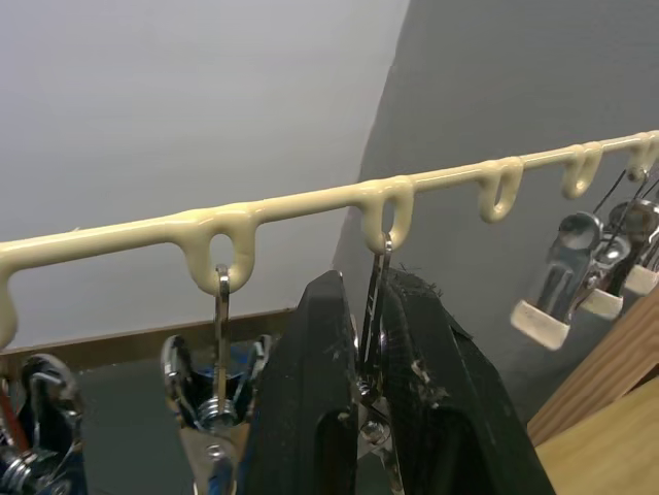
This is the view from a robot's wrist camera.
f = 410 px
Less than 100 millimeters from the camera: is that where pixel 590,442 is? no
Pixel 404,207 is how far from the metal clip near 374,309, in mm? about 28 millimeters
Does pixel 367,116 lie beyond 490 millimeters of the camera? yes
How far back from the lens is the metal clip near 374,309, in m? about 0.090 meters
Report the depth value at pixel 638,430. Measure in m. about 0.350 meters
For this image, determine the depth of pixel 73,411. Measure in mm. about 103 millimeters
